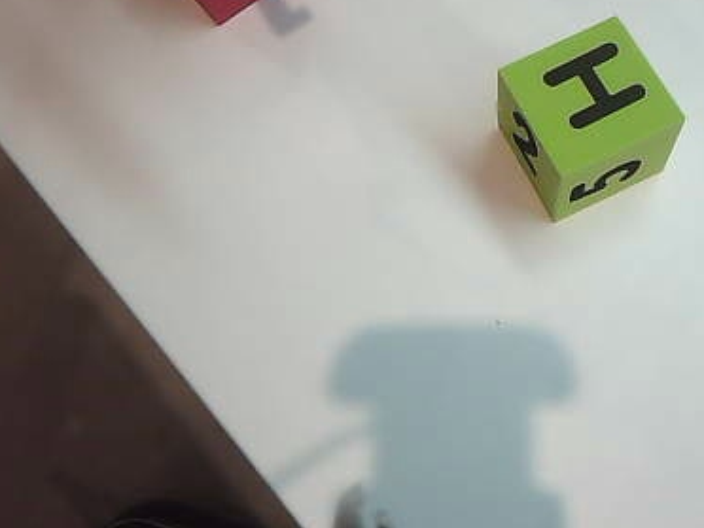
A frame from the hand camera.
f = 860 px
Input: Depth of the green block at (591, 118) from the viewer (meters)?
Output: It's roughly 0.315 meters from the lens.
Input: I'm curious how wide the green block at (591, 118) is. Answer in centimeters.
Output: Best guess: 6.2 centimeters.
